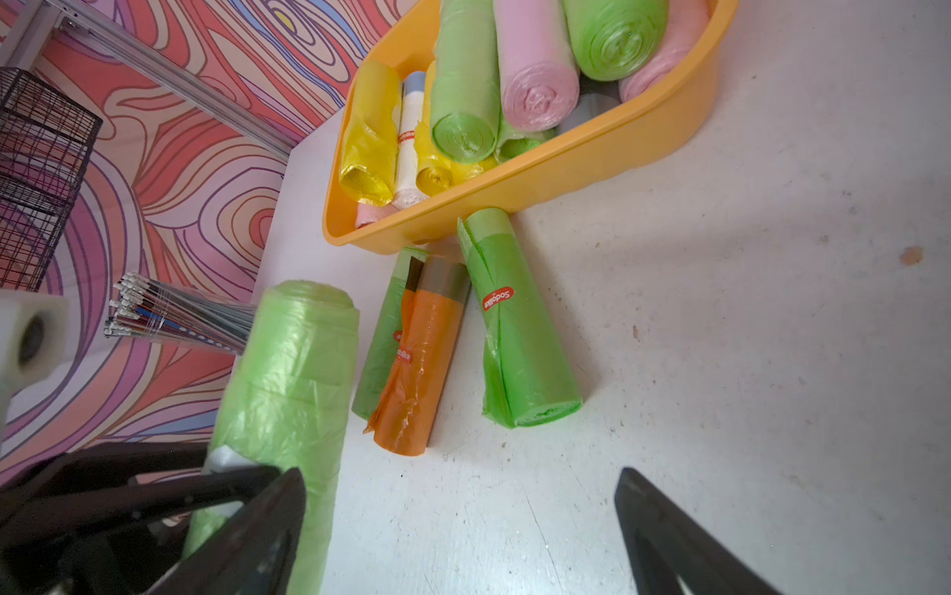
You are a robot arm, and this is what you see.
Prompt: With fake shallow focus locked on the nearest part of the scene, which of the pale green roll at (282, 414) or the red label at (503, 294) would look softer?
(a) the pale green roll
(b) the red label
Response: b

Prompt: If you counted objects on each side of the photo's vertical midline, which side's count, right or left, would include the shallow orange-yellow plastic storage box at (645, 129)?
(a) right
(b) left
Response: a

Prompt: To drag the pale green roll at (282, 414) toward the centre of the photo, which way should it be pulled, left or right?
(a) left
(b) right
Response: b

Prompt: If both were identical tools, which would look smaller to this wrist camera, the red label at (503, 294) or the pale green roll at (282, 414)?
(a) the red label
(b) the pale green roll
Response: a

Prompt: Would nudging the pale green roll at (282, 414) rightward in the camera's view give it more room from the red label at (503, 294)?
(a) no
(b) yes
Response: a

